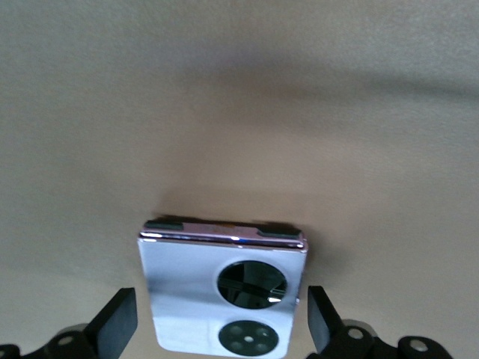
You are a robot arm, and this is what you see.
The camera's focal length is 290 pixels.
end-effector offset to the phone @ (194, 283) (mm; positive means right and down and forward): [-12, -17, -27]
